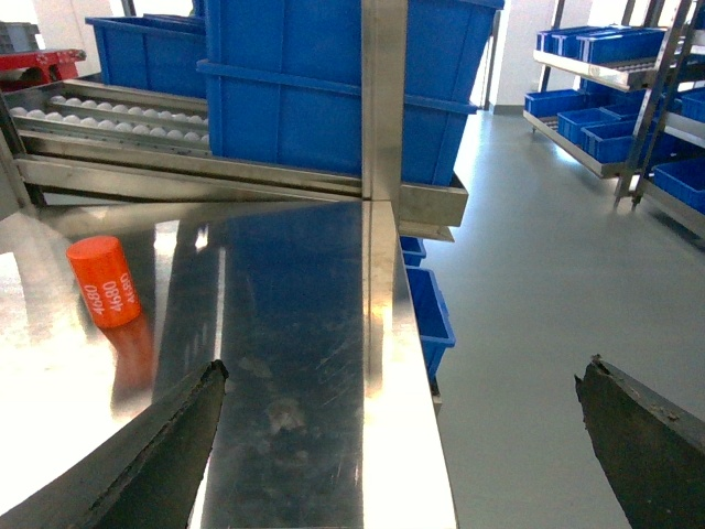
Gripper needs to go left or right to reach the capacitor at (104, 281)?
Left.
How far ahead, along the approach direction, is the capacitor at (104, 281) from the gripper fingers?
Roughly 283 millimetres.
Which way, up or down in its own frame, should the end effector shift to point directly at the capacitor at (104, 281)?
Down.
